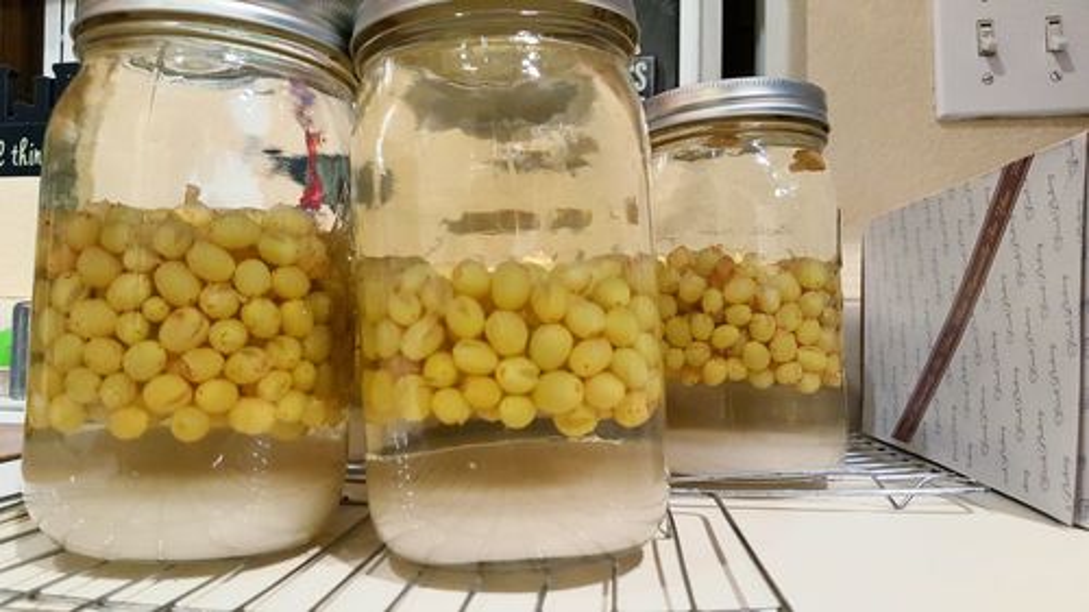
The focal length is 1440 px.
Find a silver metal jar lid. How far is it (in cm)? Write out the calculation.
Position in the image: (737, 101)
Edges: (645, 107), (824, 96)
Apparent span = √((824 - 645)² + (107 - 96)²) = 179 px
True span ≈ 8.3 cm
Distance = focal length · true span / apparent span = 1440 · 8.3 / 179 = 66.8 cm
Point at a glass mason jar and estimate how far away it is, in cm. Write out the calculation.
Position in the image: (748, 279)
Edges: (735, 79), (761, 471)
Apparent span = √((761 - 735)² + (471 - 79)²) = 393 px
True span ≈ 18.0 cm
Distance = focal length · true span / apparent span = 1440 · 18.0 / 393 = 66.0 cm
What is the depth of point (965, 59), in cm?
82.2
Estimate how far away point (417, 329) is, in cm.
50.7
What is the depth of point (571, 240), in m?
0.520
